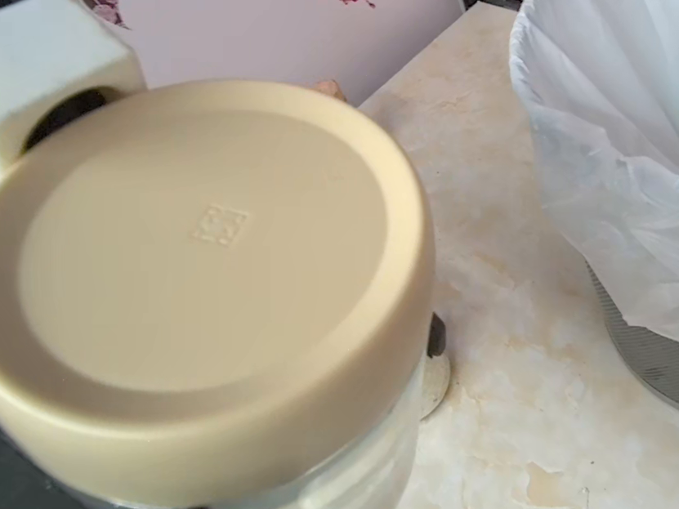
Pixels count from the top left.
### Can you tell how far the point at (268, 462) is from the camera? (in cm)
9.5 centimeters

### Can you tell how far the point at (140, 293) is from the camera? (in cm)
10.5 centimeters

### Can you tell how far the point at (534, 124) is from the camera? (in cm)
25.3 centimeters

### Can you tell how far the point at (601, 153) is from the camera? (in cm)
21.8 centimeters

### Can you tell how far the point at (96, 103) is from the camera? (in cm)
13.1 centimeters

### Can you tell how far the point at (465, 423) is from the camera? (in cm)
49.2 centimeters

